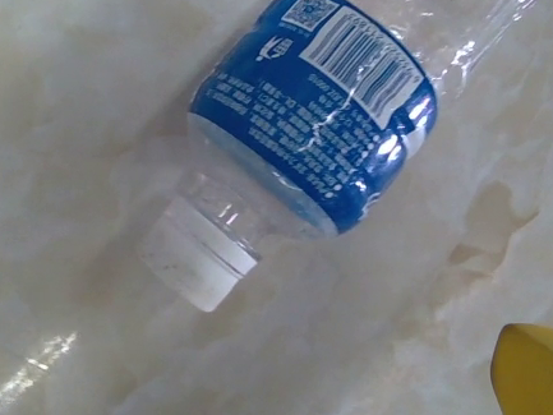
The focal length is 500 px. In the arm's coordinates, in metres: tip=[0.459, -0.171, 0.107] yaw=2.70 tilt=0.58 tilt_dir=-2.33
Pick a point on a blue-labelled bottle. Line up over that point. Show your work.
Blue-labelled bottle: pixel (349, 121)
Going straight down, the gripper lands at: (209, 302)
Error right in the picture ~ 0.032 m
Error up in the picture ~ 0.047 m
Picture right, in the arm's axes = (cos(yaw), sin(yaw)) = (cos(2.70), sin(2.70)) = (-0.904, 0.427)
Picture up, in the arm's axes = (-sin(yaw), cos(yaw)) = (-0.427, -0.904)
Move = error right * picture right + error up * picture up = 0.032 * (-0.904, 0.427) + 0.047 * (-0.427, -0.904) = (-0.049, -0.029) m
New position = tip + move = (0.459, -0.171) + (-0.049, -0.029) = (0.410, -0.200) m
Distance to move = sqrt((-0.049)**2 + (-0.029)**2) = 0.057 m
Lined up to begin with (within 0.02 m)? 0.057 >= 0.02, so no
